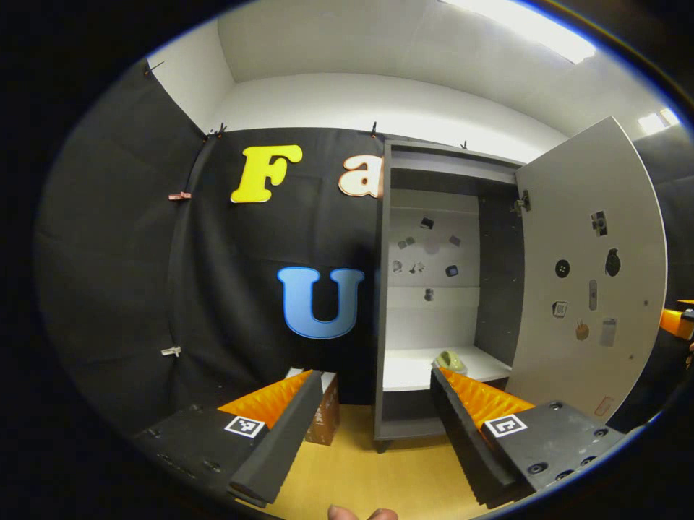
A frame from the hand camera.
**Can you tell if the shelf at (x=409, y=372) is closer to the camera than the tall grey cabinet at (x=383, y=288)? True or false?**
false

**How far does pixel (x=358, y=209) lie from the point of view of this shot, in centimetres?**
91.2 centimetres

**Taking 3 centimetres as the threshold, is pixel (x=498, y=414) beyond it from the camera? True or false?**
true

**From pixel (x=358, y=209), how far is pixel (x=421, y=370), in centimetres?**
70.0 centimetres

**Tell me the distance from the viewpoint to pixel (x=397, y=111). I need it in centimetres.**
101.6 centimetres

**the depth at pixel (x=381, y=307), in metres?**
0.449 metres

